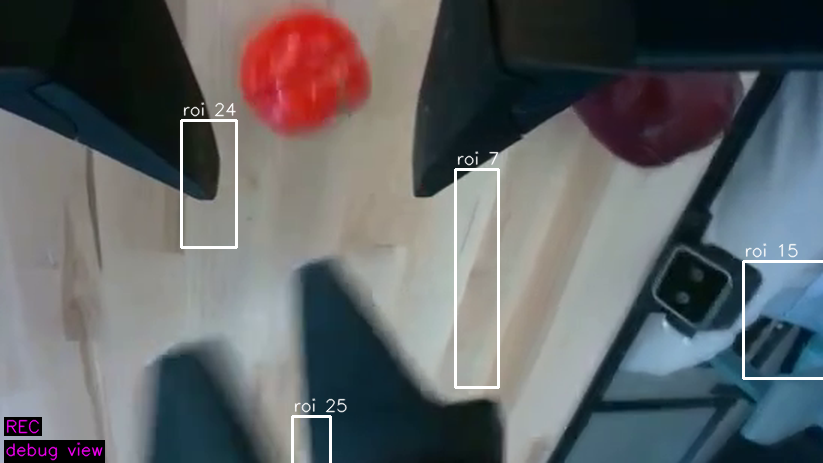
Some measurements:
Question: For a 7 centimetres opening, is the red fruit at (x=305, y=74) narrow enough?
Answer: Yep

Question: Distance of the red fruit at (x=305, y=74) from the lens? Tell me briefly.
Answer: Approximately 18.9 centimetres.

